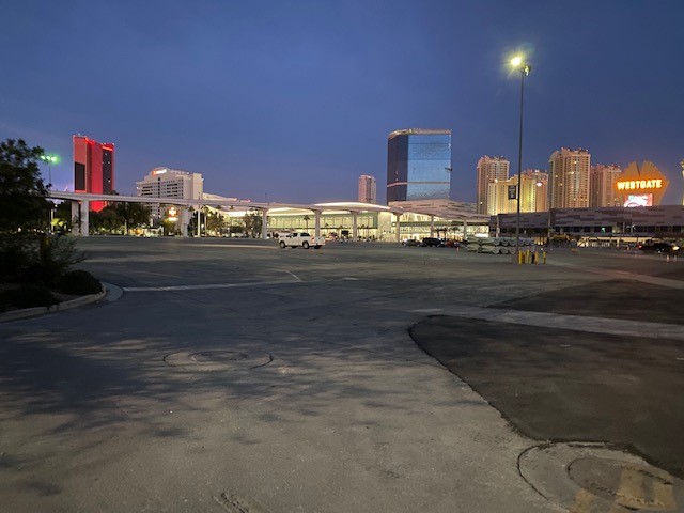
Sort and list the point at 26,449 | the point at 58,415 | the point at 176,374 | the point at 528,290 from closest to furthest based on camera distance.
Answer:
the point at 26,449, the point at 58,415, the point at 176,374, the point at 528,290

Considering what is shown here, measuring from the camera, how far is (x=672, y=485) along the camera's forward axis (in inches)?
151

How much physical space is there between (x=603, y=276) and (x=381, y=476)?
81.4 feet

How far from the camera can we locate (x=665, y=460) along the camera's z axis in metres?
4.23

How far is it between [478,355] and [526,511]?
4.54m

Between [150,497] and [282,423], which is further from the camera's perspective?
[282,423]

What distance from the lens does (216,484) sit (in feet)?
12.4

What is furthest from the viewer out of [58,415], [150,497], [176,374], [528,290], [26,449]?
[528,290]

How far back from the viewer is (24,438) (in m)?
4.55

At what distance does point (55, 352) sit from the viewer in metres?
7.75

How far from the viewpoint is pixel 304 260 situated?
3403 centimetres

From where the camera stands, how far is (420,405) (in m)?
5.55

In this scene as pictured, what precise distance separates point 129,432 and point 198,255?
33.9m

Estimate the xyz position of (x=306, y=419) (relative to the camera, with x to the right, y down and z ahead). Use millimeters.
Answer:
(-360, 1637, 5082)

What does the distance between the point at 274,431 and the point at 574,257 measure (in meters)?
50.9

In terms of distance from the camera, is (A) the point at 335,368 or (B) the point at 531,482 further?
(A) the point at 335,368

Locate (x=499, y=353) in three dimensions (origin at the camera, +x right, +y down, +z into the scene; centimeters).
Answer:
(252, 154, 808)

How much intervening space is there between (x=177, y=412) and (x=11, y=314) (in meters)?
7.59

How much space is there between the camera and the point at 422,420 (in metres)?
5.11

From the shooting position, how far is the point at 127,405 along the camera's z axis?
5.41m

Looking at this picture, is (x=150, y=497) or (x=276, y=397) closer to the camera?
(x=150, y=497)

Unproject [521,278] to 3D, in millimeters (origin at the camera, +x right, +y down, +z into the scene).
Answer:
(8209, 1005, 23203)

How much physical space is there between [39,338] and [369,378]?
6.02 m
